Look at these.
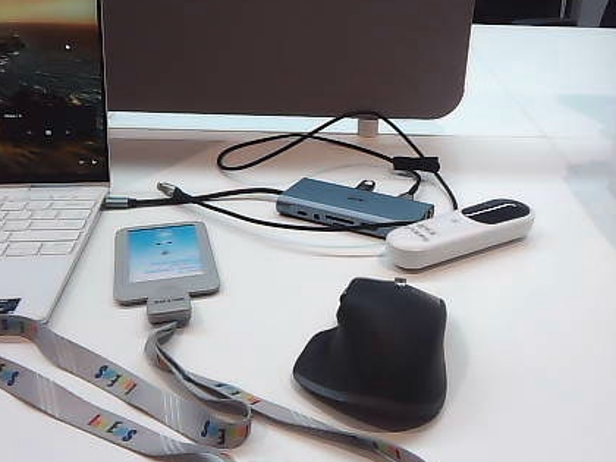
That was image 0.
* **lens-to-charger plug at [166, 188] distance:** 58.6 cm
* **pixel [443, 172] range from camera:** 64.4 cm
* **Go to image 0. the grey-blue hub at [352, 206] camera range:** 53.6 cm
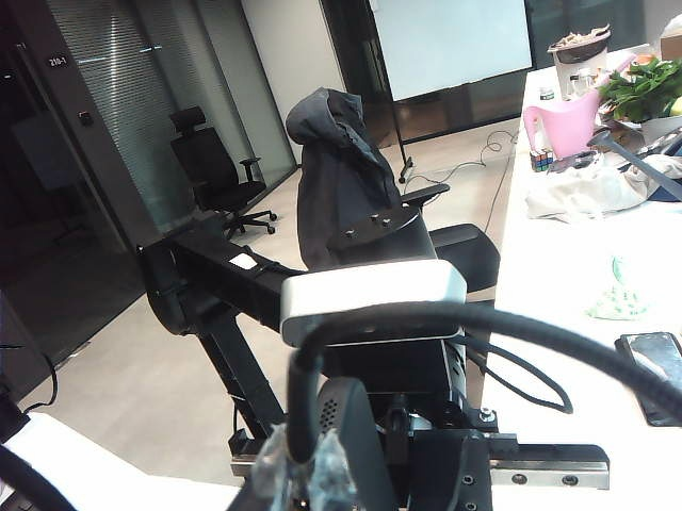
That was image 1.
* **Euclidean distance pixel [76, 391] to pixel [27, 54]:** 222.0 cm
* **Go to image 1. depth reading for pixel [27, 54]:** 320.6 cm
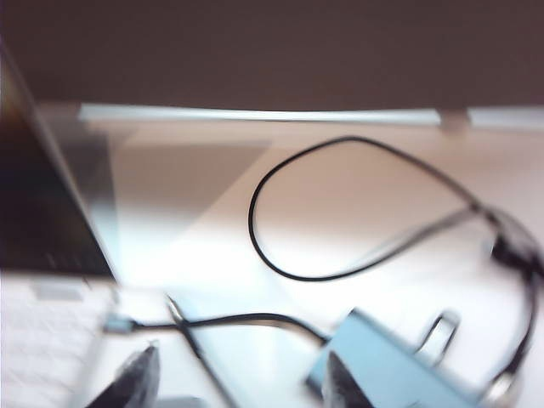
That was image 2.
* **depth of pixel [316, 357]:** 24.3 cm
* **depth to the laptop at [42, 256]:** 28.9 cm
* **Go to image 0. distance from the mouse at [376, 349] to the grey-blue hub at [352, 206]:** 21.1 cm
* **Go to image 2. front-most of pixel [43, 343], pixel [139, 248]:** Pixel [43, 343]
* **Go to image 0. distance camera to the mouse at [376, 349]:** 34.1 cm
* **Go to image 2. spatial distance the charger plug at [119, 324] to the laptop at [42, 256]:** 8.1 cm
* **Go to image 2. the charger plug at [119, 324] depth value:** 27.0 cm
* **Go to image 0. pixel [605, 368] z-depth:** 37.6 cm
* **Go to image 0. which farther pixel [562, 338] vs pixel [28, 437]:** Pixel [562, 338]
